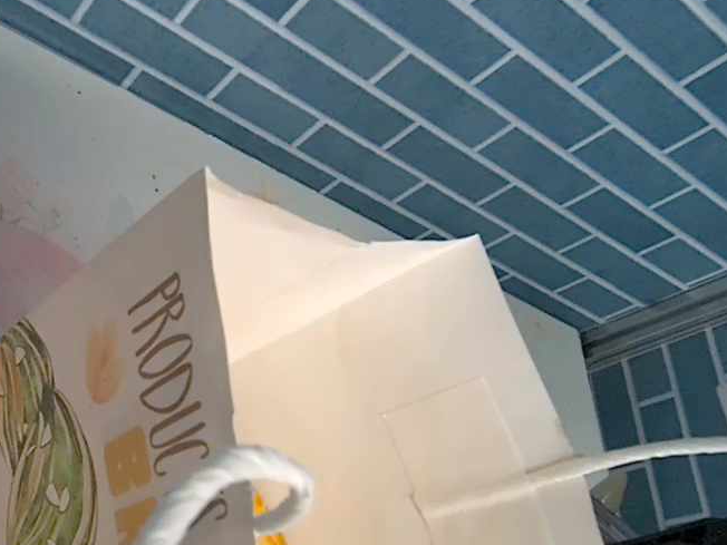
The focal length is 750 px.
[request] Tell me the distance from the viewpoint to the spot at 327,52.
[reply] About 64.2 cm
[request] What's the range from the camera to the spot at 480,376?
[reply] About 27.1 cm
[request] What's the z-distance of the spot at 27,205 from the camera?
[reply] About 46.1 cm
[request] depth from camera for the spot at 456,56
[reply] About 67.1 cm
